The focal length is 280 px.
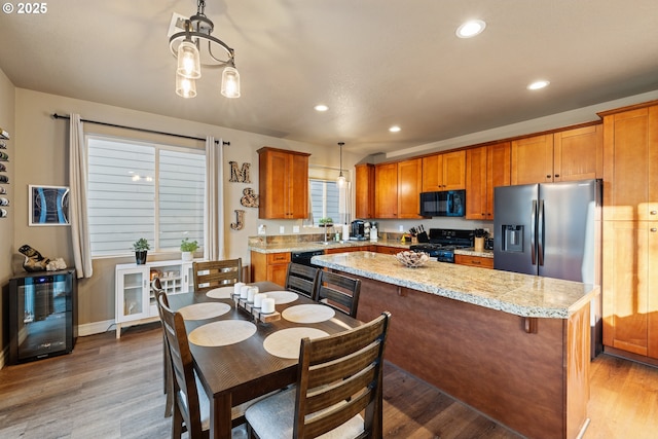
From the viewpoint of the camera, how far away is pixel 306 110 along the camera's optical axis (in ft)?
11.4

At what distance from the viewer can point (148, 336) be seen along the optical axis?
10.6 feet

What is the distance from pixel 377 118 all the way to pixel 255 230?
8.12 ft

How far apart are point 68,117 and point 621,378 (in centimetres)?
594

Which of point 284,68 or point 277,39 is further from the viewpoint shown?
point 284,68

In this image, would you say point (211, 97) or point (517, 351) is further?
point (211, 97)

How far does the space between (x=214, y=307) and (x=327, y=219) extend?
3500mm

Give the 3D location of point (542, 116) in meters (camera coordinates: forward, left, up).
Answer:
(3.67, -2.76, 1.33)

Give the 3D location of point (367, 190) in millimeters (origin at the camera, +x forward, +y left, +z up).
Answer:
(5566, -757, 565)

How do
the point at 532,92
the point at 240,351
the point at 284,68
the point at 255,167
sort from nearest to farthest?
1. the point at 240,351
2. the point at 284,68
3. the point at 532,92
4. the point at 255,167

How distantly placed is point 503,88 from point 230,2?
102 inches

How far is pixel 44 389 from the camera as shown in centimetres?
225

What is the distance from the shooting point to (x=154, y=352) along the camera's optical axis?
2.86 m

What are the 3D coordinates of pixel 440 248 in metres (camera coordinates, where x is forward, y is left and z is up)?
(4.10, -1.61, -0.42)

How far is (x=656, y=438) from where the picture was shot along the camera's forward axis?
68.6 inches

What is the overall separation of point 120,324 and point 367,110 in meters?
3.81

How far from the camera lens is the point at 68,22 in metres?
1.90

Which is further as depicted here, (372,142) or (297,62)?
(372,142)

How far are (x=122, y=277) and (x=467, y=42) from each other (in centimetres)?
410

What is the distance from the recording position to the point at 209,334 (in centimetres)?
144

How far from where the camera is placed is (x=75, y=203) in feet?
10.1

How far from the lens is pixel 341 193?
18.3ft

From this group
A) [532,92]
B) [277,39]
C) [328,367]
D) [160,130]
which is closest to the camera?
[328,367]
